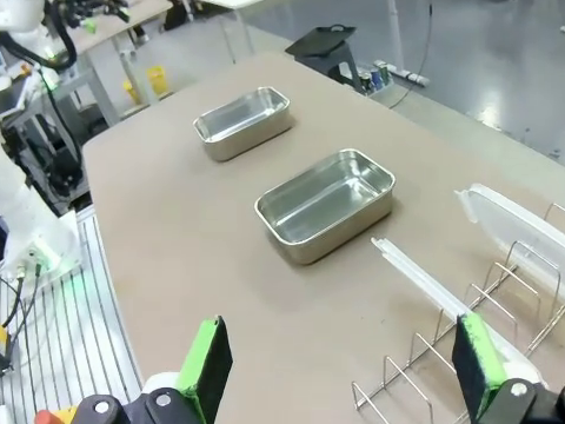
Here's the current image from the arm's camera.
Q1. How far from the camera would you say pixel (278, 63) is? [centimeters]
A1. 109.5cm.

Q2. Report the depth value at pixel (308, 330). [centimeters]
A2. 50.0cm.

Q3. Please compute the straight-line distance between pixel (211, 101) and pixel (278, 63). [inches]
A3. 8.6in.

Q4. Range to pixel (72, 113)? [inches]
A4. 100.6in.

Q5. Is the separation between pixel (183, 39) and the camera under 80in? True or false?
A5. False.

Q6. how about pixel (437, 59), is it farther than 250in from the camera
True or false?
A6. False.

